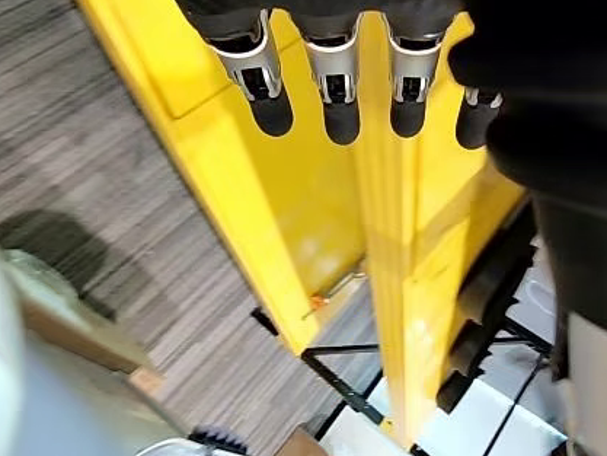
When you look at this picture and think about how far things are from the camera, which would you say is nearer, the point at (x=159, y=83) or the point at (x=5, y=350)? point at (x=5, y=350)
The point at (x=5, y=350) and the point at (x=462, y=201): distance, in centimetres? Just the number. 33.2
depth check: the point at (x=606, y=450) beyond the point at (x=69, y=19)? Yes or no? No.
